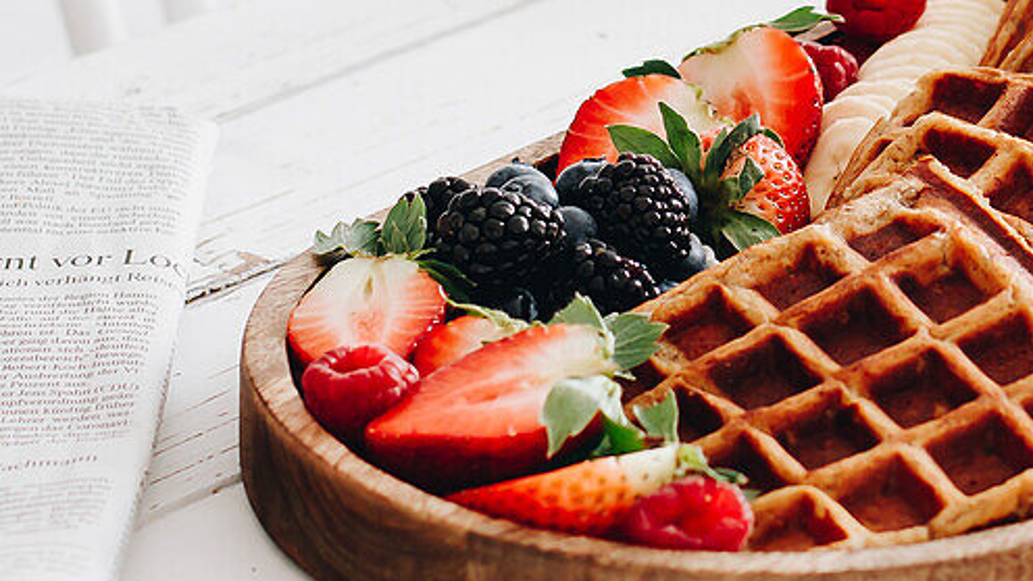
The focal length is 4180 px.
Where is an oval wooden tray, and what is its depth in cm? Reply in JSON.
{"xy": [917, 577], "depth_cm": 84.0}
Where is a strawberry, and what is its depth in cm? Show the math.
Location: (486, 409)
Edge pixels: (384, 469), (602, 336)
Span in the image = sqrt((602 - 384)^2 + (469 - 336)^2) = 255 px
Physical span: about 5.3 cm
Depth = focal length * physical span / span in the image = 4180 * 5.3 / 255 = 86.9 cm
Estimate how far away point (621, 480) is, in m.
0.85
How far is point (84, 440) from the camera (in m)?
0.91
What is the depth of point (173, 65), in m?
1.12
